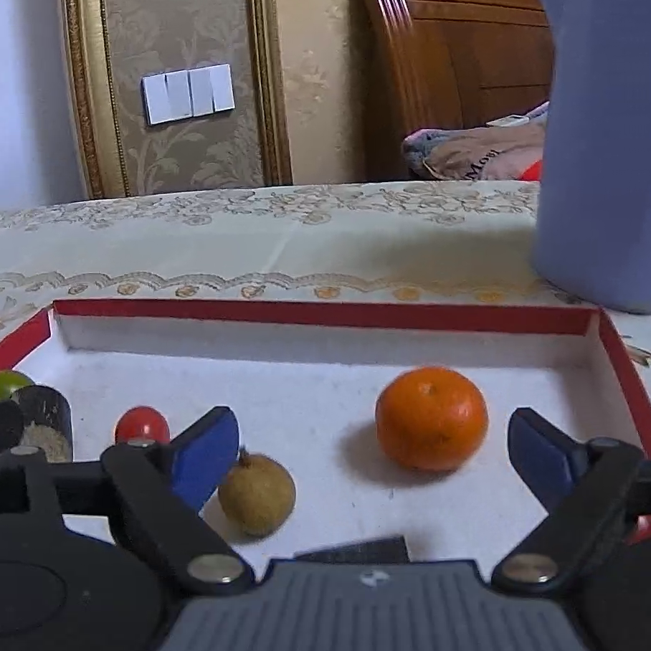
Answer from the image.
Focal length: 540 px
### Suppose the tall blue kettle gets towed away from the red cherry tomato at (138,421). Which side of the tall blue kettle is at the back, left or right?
Left

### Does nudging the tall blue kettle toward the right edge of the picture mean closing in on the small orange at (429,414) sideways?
No

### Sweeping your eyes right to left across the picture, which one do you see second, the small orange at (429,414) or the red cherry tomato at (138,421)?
The red cherry tomato

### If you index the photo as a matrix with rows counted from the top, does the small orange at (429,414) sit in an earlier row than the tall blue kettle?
No

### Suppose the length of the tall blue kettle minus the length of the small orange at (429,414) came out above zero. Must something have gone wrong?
No

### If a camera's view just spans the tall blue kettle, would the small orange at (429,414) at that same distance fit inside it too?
Yes

